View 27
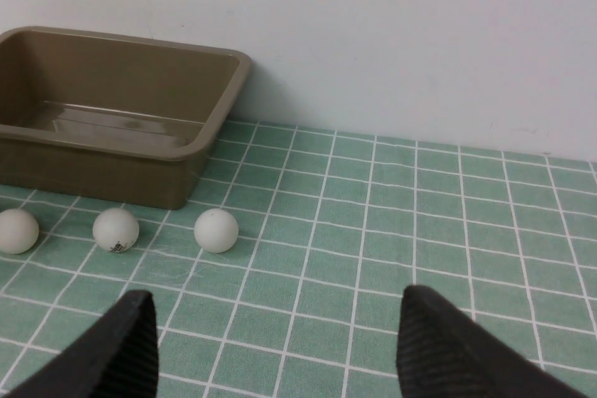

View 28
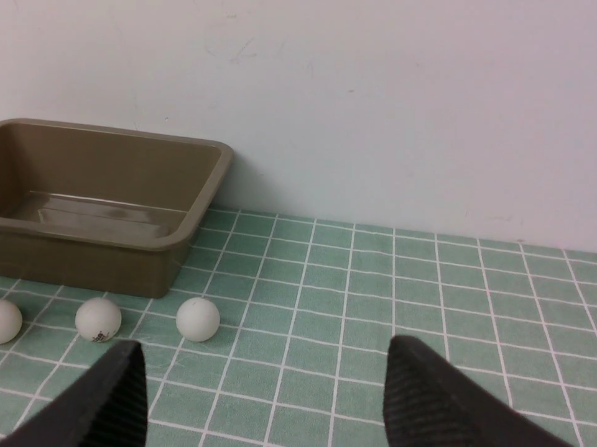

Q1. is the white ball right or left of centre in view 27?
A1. left

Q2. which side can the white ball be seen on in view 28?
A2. left

